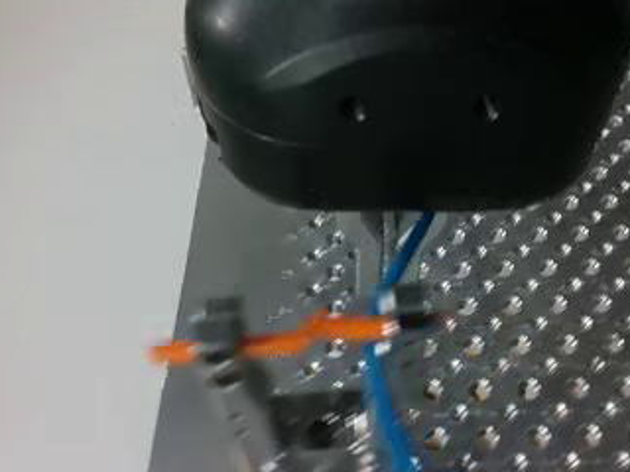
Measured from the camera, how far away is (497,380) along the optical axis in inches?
9.66

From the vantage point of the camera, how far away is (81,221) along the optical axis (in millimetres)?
345

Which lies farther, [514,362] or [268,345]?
[514,362]

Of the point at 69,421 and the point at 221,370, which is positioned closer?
the point at 221,370

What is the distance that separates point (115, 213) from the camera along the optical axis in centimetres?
34.7

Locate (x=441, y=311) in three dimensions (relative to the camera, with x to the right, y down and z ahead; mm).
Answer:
(57, 34, 267)

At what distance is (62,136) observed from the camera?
15.55 inches

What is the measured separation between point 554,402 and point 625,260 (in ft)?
0.281

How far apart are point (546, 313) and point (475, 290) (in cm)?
3.3

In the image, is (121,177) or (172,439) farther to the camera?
(121,177)

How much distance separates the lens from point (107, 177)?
14.43 inches

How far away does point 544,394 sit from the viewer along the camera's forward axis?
24.1 centimetres

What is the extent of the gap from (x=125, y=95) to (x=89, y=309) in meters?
0.177

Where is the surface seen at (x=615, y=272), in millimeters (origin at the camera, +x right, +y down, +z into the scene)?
(141, 17, 276)

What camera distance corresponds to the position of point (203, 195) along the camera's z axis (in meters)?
0.319

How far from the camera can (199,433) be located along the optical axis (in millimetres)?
240

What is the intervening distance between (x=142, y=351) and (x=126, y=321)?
0.066 feet

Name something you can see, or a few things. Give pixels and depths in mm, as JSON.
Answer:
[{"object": "orange strip", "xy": [339, 329], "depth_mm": 84}, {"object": "small dark clip", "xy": [408, 301], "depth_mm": 81}]
